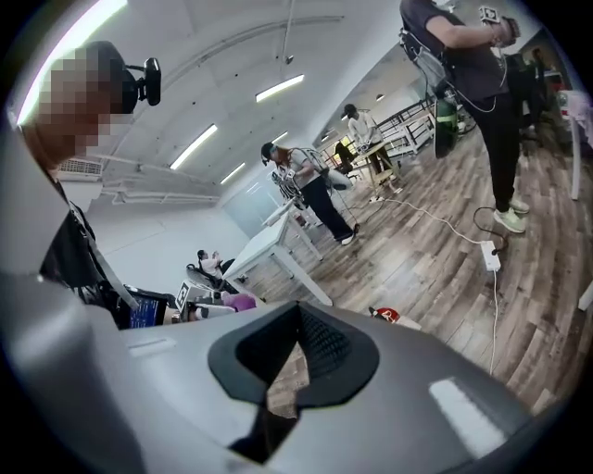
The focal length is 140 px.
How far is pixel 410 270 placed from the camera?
85.9 cm

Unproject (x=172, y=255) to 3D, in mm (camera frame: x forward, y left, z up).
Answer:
(2317, 2655, -441)

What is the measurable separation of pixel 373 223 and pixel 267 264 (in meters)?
2.308

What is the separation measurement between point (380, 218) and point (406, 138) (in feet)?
9.422

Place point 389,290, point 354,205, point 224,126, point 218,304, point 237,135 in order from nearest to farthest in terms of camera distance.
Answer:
point 218,304 → point 389,290 → point 354,205 → point 224,126 → point 237,135

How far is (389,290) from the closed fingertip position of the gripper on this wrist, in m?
1.059

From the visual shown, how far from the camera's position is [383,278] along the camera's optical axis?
984 mm

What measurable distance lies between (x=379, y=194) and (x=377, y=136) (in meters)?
1.080

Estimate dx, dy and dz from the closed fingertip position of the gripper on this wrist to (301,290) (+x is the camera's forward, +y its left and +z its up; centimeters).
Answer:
(144.2, -2.3, -59.6)

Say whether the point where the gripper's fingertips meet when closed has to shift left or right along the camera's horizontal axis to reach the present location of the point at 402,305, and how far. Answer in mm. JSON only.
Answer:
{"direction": "right", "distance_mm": 654}

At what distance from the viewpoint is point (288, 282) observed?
1869mm

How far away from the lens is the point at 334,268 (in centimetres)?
147.4

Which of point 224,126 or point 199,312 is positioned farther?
point 224,126

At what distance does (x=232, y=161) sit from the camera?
4911 mm

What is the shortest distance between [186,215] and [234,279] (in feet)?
12.712

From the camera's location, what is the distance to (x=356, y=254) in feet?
4.697

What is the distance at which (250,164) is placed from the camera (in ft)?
16.662

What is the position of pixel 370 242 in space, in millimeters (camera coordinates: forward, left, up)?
(1430, -760, -88)

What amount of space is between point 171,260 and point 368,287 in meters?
3.356

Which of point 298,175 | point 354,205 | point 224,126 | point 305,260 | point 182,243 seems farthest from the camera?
point 224,126

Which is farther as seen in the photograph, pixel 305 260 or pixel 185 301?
pixel 305 260

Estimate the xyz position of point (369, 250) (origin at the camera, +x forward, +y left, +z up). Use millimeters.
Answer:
(1339, -702, -168)

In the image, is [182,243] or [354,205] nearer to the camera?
[354,205]

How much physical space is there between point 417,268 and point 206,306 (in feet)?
3.938

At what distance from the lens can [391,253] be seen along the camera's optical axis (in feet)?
3.648

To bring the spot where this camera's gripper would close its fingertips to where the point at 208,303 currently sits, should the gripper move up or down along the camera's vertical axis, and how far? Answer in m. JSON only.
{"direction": "down", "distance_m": 0.091}

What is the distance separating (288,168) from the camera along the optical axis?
1515 millimetres
